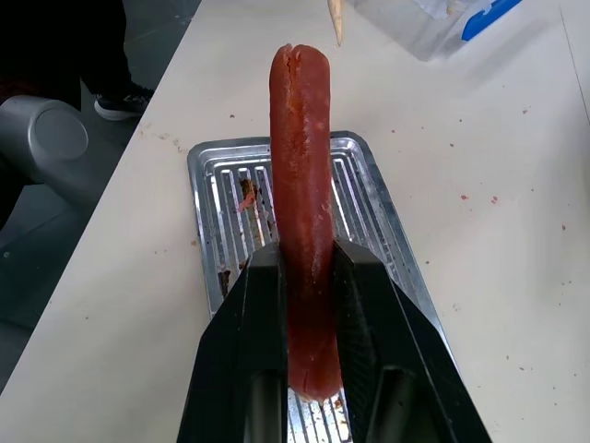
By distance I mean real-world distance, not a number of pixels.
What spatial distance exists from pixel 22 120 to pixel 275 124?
39.5cm

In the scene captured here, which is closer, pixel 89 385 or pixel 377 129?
pixel 89 385

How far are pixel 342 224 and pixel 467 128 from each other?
186 mm

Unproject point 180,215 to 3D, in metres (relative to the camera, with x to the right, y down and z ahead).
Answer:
(-0.074, -0.003, 0.250)

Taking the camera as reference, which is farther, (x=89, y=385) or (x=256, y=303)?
(x=89, y=385)

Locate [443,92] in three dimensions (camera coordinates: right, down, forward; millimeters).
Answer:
(159, -130, 368)

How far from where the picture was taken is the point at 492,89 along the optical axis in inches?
15.33

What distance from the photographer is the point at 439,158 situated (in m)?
0.320

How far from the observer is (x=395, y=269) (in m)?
0.248

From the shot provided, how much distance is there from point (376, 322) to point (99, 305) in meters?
0.200

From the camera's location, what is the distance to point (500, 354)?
242mm

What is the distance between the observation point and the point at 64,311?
0.209 meters

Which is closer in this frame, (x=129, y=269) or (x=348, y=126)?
(x=129, y=269)

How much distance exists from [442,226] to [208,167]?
18.5 centimetres

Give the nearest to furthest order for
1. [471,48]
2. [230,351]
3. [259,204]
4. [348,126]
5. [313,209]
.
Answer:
[230,351] < [313,209] < [259,204] < [348,126] < [471,48]

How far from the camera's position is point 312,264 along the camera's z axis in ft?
0.293

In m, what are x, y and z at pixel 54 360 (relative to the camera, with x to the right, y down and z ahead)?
(-0.129, 0.078, 0.199)

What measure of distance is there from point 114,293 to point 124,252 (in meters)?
0.027

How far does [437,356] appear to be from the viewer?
6.1 cm

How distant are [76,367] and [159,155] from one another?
0.488 ft

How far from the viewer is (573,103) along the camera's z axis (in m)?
0.405

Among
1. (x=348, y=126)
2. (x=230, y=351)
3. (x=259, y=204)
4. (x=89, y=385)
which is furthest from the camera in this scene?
(x=348, y=126)

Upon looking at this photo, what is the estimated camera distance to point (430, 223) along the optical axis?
28.7cm
